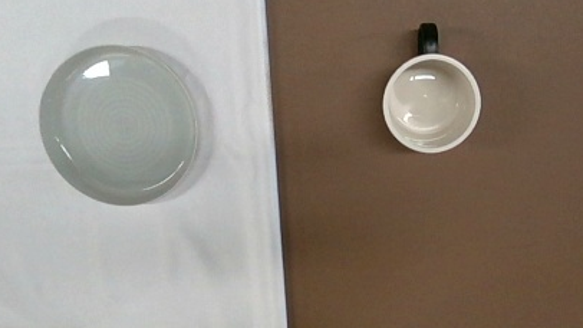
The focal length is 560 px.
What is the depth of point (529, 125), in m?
0.620
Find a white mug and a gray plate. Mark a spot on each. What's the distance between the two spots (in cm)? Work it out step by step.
White mug: pixel (432, 104), depth ≈ 61.4 cm
Gray plate: pixel (119, 124), depth ≈ 63.9 cm
Gap across the image ≈ 35.7 cm
Depth gap = 63.9 − 61.4 = 2.5 cm
Straight-line distance = √(gap across the image² + depth gap²) = √(35.7² + 2.5²) = 35.8 cm
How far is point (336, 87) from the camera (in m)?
0.624
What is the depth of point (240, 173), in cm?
64.9
